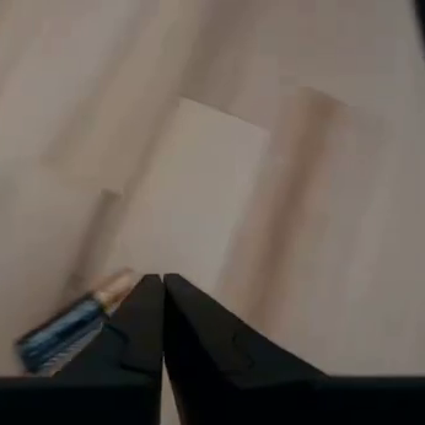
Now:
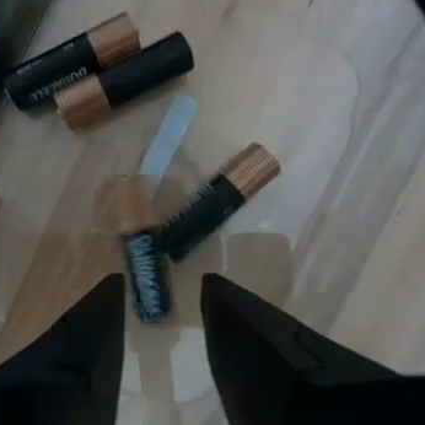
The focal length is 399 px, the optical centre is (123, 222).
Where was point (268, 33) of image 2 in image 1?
out of view
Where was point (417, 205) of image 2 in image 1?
out of view
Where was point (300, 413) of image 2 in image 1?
on the gripper
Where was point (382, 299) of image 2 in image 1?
out of view
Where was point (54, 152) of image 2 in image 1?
out of view
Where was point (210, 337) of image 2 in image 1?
on the gripper
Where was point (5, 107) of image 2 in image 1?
out of view
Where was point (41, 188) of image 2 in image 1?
out of view
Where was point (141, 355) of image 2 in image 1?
out of view
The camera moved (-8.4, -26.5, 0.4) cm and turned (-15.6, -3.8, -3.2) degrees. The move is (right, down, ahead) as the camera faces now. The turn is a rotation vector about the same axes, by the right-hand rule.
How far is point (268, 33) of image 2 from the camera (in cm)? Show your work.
Match in image 1: out of view, so can't triangulate
Depth ~ 14.1 cm
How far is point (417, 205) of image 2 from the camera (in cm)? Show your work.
Match in image 1: out of view, so can't triangulate
Depth ~ 14.1 cm
